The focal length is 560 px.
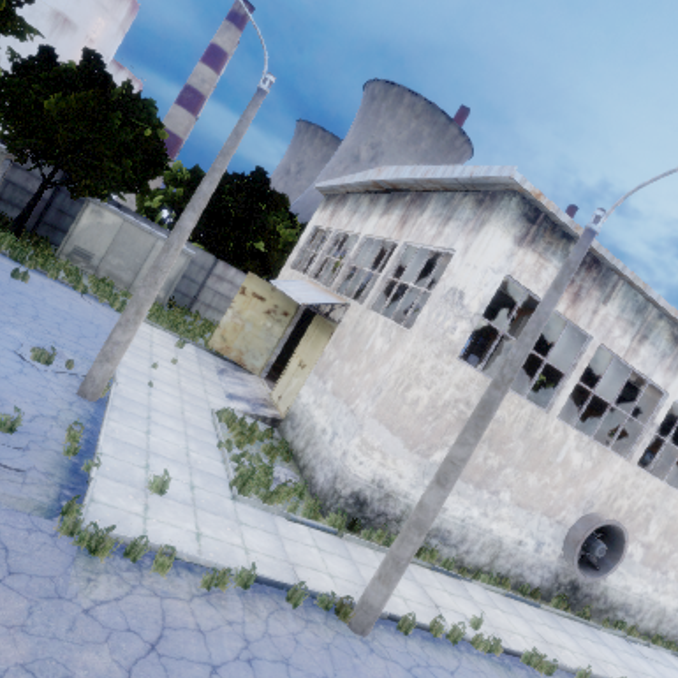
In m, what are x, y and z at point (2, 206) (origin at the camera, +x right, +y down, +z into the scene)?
(-17.12, -6.80, 31.64)

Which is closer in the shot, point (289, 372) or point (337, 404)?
point (337, 404)

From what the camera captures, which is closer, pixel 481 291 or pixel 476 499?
pixel 481 291

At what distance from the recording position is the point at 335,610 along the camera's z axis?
1051 cm

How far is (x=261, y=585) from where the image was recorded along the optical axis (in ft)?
33.6

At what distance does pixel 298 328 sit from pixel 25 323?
54.0 feet

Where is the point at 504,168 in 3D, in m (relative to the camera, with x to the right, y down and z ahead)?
(4.24, -4.32, 13.97)

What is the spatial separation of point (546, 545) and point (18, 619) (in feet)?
49.2

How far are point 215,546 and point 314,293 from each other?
12794 millimetres

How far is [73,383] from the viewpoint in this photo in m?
15.0

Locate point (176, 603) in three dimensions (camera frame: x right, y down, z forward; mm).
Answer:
(-2353, 3939, 8629)

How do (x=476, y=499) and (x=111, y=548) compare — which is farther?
(x=476, y=499)

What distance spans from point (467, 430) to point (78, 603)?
646cm

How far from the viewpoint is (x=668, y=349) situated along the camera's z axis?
666 inches

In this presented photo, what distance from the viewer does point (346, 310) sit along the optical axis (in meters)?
20.4

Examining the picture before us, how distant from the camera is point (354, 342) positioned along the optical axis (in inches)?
728

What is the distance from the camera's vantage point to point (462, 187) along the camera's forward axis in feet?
55.2

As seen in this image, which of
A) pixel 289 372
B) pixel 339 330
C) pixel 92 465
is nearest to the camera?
pixel 92 465

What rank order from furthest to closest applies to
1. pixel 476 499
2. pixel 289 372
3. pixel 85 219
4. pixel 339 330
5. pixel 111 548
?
1. pixel 85 219
2. pixel 289 372
3. pixel 339 330
4. pixel 476 499
5. pixel 111 548

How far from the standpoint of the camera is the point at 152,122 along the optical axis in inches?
1367

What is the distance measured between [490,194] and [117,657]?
1330 centimetres

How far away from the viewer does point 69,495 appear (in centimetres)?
999

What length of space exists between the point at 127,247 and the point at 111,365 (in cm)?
1735
